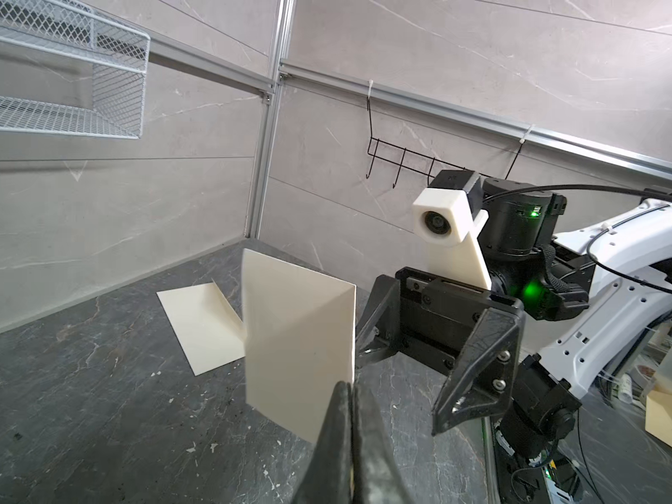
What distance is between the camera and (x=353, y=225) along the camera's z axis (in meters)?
0.818

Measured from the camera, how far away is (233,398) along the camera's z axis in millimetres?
433

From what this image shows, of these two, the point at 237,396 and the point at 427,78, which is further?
the point at 427,78

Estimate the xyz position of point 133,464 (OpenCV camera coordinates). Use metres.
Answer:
(-0.224, 0.220, 0.340)

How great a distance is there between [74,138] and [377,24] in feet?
2.110

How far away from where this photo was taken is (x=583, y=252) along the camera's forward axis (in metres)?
0.283

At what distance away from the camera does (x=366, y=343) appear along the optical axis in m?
0.219

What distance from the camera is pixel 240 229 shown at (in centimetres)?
89.7

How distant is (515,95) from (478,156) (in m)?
0.135

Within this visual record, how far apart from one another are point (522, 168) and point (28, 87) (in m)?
0.863

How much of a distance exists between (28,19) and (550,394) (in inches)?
31.82

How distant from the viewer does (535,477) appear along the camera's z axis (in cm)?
41.7

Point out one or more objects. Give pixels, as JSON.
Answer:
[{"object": "letter", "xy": [299, 345]}]

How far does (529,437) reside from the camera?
1.397 feet

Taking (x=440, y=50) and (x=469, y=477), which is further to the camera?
(x=440, y=50)

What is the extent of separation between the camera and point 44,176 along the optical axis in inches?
17.32

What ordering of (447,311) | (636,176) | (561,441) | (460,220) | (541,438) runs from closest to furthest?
(460,220) → (447,311) → (541,438) → (561,441) → (636,176)

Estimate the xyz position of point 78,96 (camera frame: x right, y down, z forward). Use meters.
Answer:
(-0.388, -0.221, 0.440)
